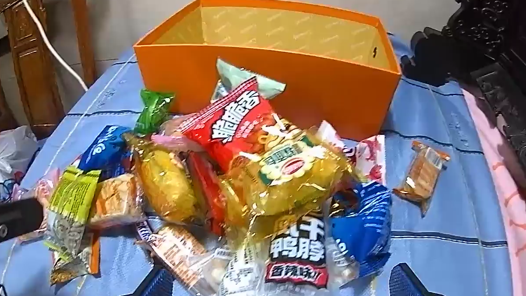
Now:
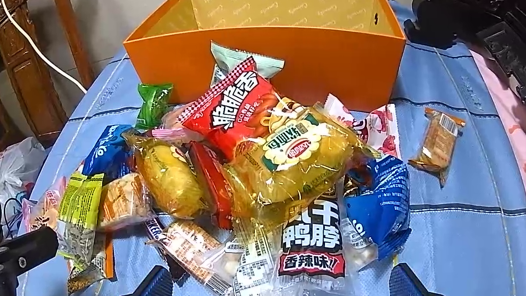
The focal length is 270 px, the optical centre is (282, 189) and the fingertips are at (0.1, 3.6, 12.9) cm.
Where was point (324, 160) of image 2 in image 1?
[316, 179]
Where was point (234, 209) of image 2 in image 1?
[227, 218]
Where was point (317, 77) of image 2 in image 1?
[314, 103]
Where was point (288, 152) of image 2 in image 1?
[283, 169]
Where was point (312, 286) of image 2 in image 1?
[295, 295]
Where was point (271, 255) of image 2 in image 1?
[258, 264]
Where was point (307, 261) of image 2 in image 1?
[293, 271]
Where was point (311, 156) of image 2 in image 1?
[304, 175]
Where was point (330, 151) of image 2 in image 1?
[322, 172]
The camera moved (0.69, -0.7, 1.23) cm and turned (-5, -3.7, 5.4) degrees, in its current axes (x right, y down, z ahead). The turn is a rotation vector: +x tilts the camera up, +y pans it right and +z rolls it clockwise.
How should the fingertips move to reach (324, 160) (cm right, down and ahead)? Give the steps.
Match in image 1: (316, 179)
Lens distortion: small
Without the rotation = (316, 179) rotated by (5, 3.7, -5.4) degrees = (332, 151)
Disparity in y = 151 - 160 = -9 px, too small to triangulate
Depth ~ 17.9 cm
Right of the camera = (x - centre x) * depth / focal length = (324 - 282) * 17.9 / 270 = 2.8 cm
Down from the camera = (y - centre y) * depth / focal length = (160 - 189) * 17.9 / 270 = -1.9 cm
From the fingertips = (right, down, depth) - fingertips = (2.8, -1.9, 17.9) - (0.1, 3.6, 12.9) = (2.7, -5.5, 5.0) cm
Would closing now pinch that exact spot? no
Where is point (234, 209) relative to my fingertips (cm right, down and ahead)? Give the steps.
Match in image 1: (227, 218)
Lens distortion: small
Without the rotation = (227, 218) rotated by (5, 3.7, -5.4) degrees = (247, 198)
Disparity in x = 247 - 234 = 13 px
Pixels from centre = 247 - 282 = -35 px
Depth = (focal length * move right - pixels from centre * move ahead) / disparity = (270 * 0.69 - (-35) * 1.23) / 13 = (186.3 - (-43.05)) / 13 = 229.35 / 13 = 17.6 cm
Right of the camera = (x - centre x) * depth / focal length = (234 - 282) * 17.6 / 270 = -3.1 cm
Down from the camera = (y - centre y) * depth / focal length = (209 - 189) * 17.6 / 270 = 1.3 cm
From the fingertips = (right, down, depth) - fingertips = (-3.1, 1.3, 17.6) - (0.1, 3.6, 12.9) = (-3.2, -2.3, 4.7) cm
Would closing now pinch that exact spot? no
